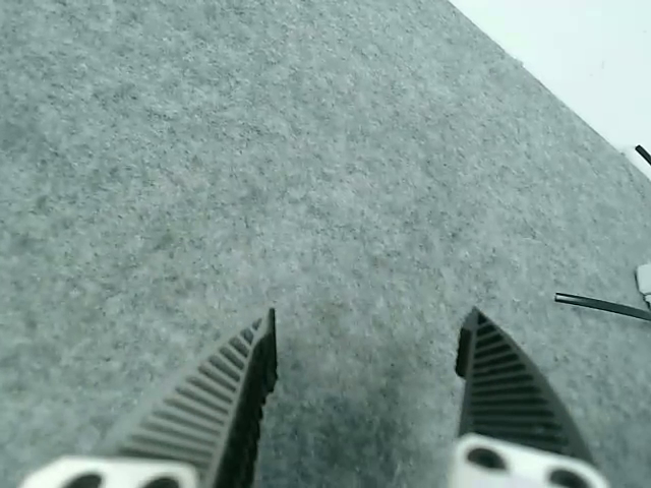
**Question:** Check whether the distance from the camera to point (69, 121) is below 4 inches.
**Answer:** no

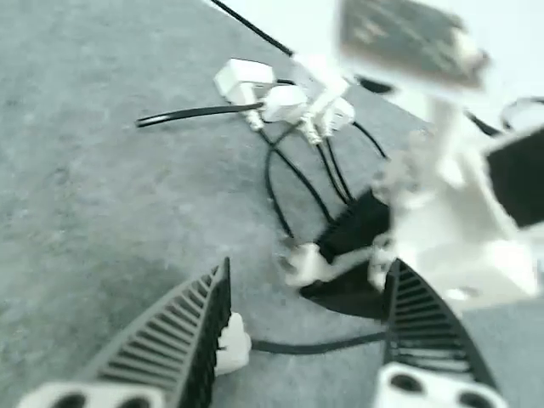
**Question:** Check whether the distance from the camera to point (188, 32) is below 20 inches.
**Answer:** yes

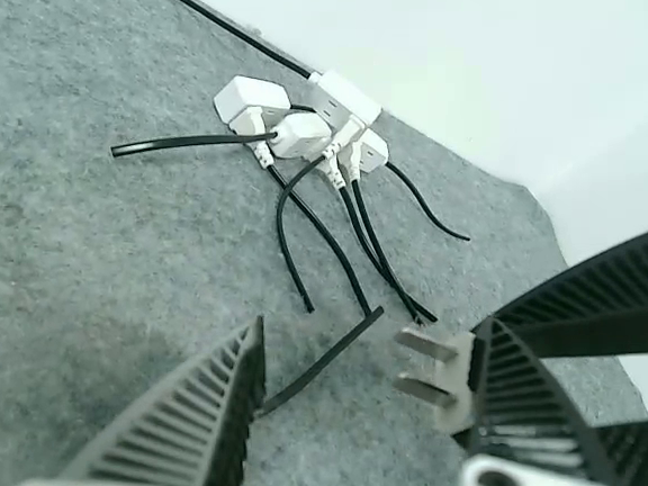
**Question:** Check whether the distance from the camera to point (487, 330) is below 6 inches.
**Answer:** yes

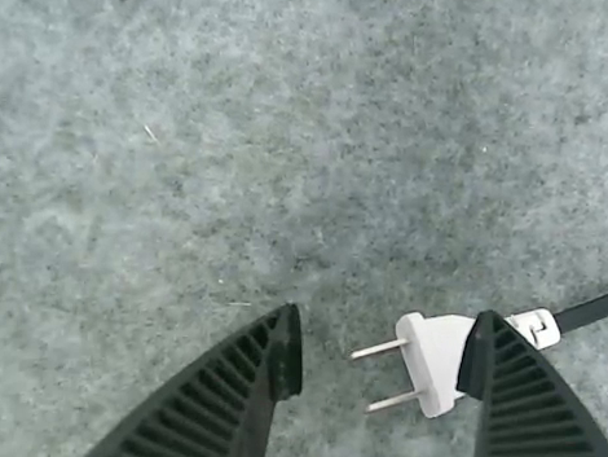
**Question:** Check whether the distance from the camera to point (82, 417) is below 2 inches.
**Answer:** no

